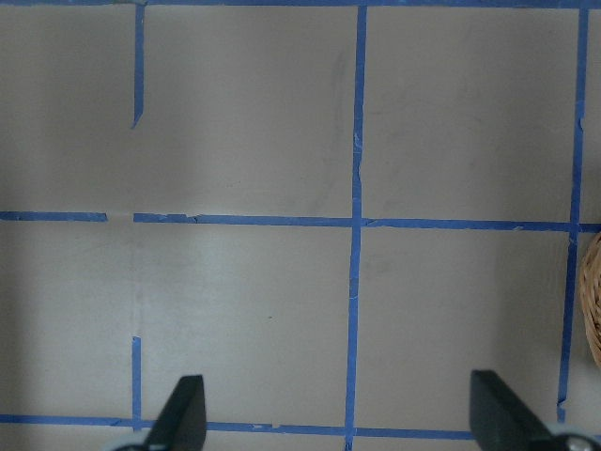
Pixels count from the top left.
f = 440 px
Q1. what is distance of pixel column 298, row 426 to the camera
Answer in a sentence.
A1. As far as I can tell, pixel column 298, row 426 is 498 millimeters from the camera.

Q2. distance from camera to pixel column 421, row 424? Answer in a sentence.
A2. As far as I can tell, pixel column 421, row 424 is 494 millimeters from the camera.

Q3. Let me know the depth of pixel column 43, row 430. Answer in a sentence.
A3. The estimated depth of pixel column 43, row 430 from the camera is 508 millimeters.

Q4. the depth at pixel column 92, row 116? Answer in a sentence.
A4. The depth at pixel column 92, row 116 is 484 millimeters.

